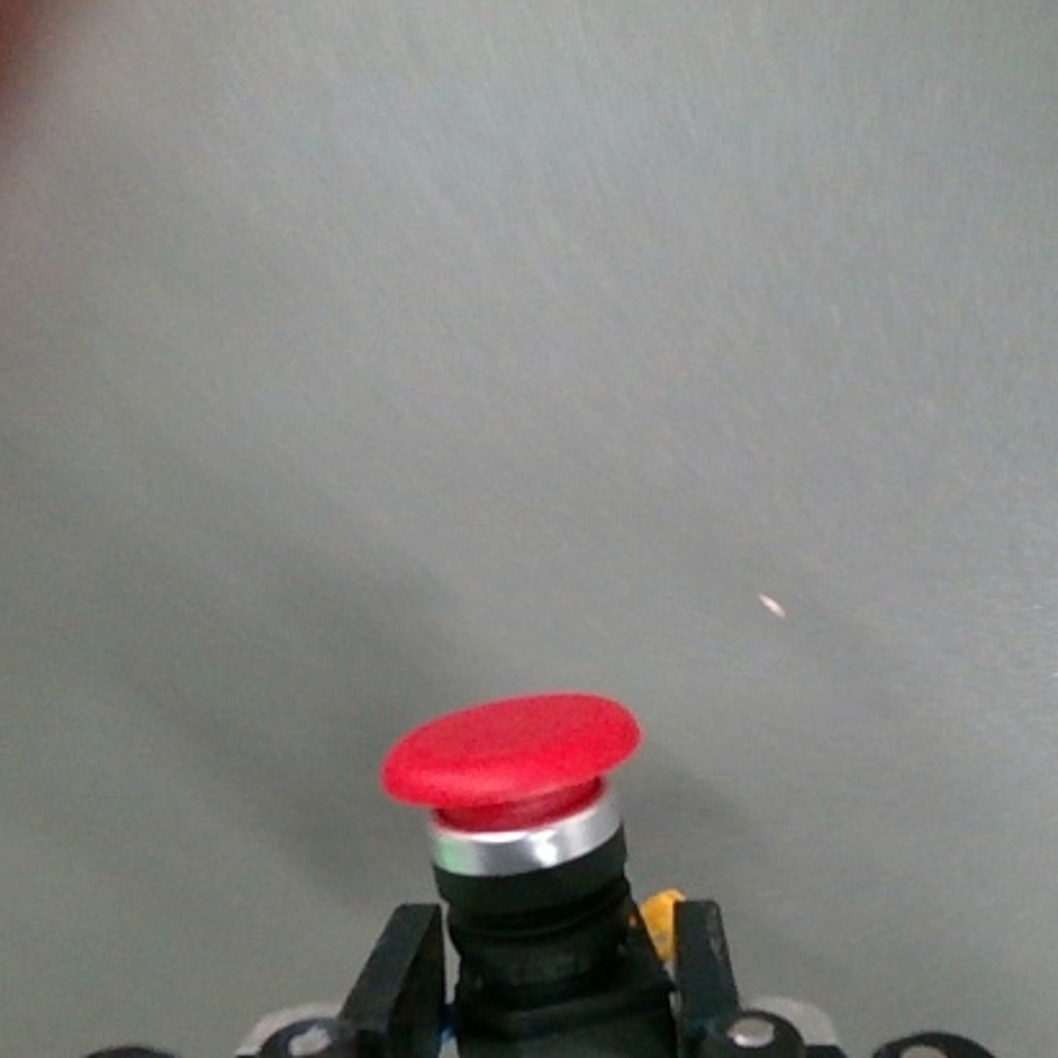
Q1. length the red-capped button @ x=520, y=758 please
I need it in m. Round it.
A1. 0.04 m.

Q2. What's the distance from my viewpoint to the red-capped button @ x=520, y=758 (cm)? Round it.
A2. 14 cm.

